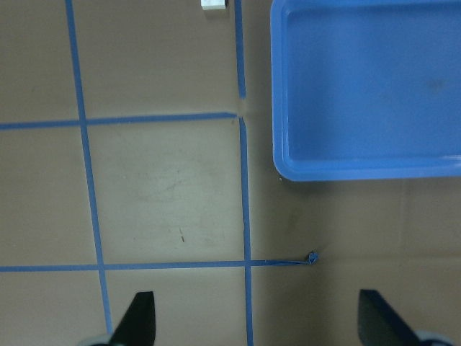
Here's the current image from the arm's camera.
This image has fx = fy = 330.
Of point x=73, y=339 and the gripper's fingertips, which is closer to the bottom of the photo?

point x=73, y=339

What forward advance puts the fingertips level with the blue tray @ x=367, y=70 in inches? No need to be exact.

13

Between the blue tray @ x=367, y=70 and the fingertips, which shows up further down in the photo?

the fingertips

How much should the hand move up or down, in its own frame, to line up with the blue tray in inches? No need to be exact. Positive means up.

7

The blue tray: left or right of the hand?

right

